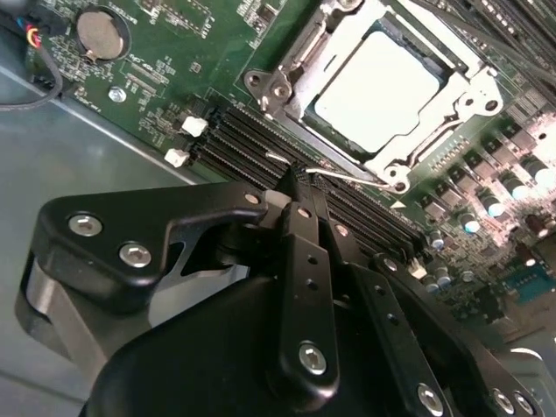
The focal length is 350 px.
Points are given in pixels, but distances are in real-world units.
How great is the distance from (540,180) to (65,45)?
0.23 meters

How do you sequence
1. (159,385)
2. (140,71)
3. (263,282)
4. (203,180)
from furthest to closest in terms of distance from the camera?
(203,180), (140,71), (263,282), (159,385)

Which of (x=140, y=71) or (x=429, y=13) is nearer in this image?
(x=429, y=13)

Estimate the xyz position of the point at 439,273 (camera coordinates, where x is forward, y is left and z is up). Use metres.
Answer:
(0.216, -0.101, -0.041)

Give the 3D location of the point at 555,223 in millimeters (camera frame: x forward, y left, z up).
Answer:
(190, -153, -8)

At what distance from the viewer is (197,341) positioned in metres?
0.06

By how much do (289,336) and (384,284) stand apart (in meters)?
0.04

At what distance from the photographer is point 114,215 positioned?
76mm

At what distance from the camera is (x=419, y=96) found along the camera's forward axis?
0.497 feet

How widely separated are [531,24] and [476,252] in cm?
12.5

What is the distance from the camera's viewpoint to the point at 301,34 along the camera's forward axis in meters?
0.14

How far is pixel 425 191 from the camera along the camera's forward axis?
0.19 meters

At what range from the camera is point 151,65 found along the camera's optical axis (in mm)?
161

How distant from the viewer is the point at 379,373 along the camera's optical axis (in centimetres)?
7.1

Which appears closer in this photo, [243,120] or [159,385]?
[159,385]

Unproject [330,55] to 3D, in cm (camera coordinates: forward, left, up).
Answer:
(14.5, -2.2, 6.4)

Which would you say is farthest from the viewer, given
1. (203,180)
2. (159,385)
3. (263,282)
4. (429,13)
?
(203,180)

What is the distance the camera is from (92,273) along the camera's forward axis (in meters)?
0.07

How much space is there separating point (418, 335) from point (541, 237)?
150 mm

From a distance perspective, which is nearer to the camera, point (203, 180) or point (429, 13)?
point (429, 13)

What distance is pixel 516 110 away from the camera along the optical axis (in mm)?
158

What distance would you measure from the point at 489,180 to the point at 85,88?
0.21m

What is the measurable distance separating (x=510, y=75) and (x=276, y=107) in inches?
4.06
